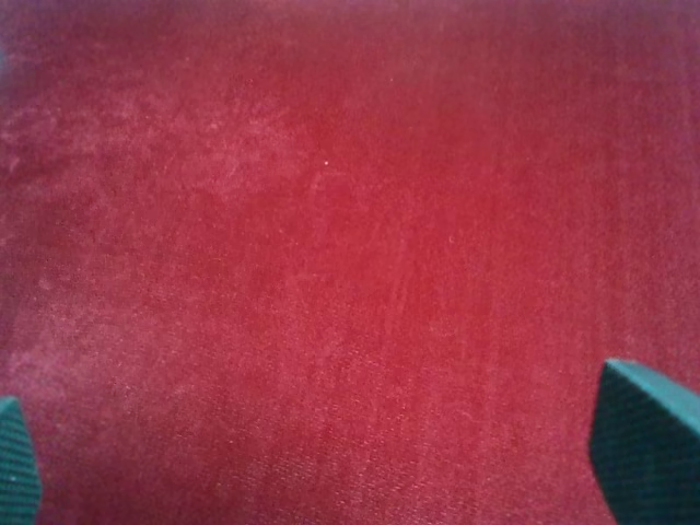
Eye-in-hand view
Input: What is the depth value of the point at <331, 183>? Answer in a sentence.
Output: The camera sees the point at <331, 183> at a depth of 47.4cm.
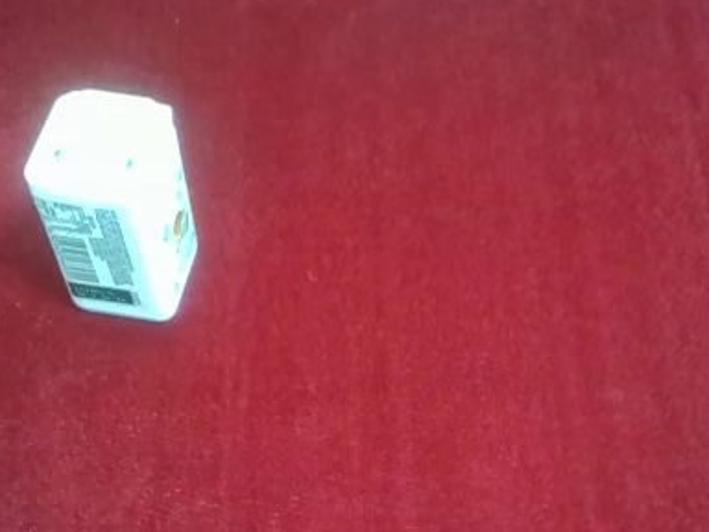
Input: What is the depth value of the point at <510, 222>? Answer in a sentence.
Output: The camera sees the point at <510, 222> at a depth of 46.2cm.
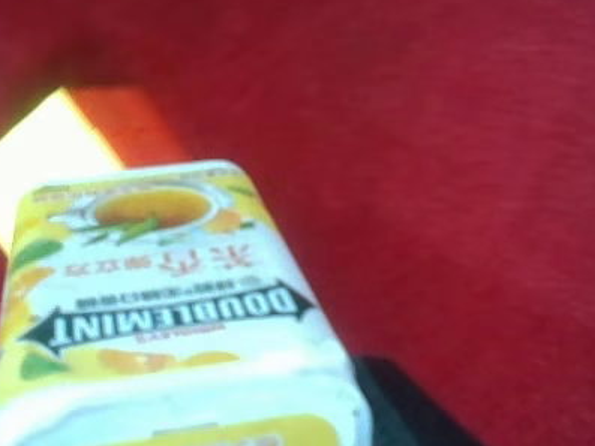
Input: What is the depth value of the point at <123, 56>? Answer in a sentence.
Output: The camera sees the point at <123, 56> at a depth of 36.1cm.
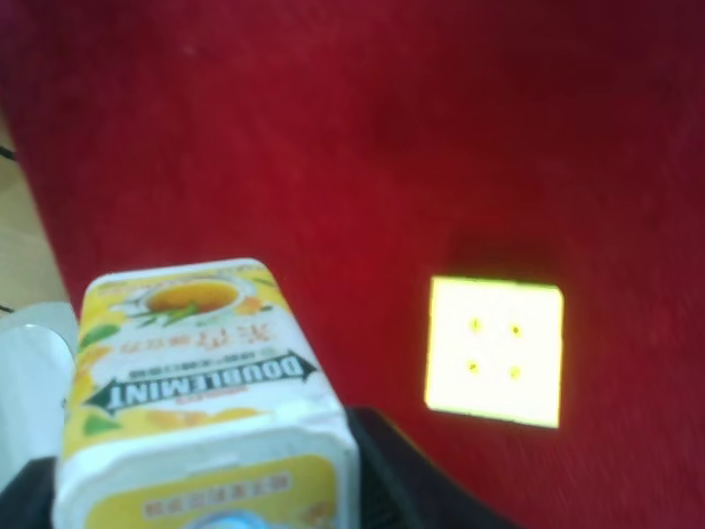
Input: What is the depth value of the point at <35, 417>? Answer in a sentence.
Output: The camera sees the point at <35, 417> at a depth of 40.2cm.
